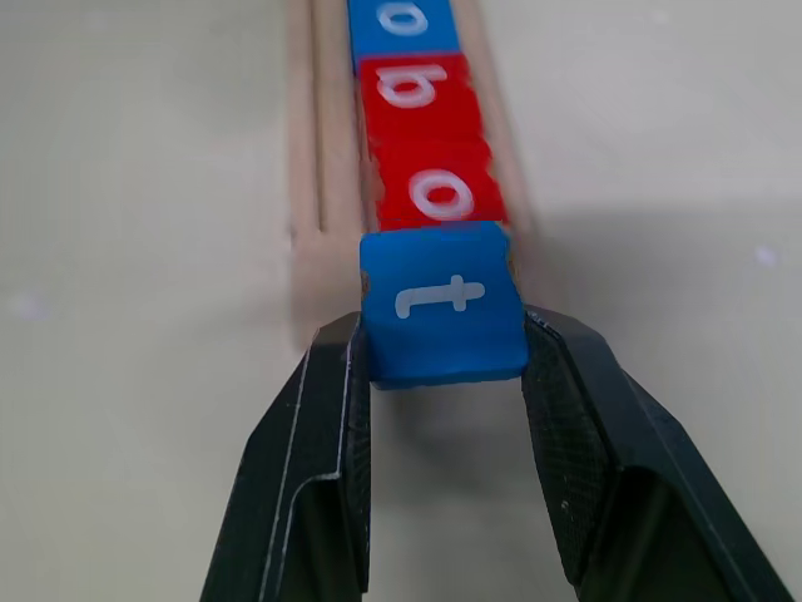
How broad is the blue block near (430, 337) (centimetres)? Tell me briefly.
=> Measured across, the blue block near (430, 337) comes to 3.0cm.
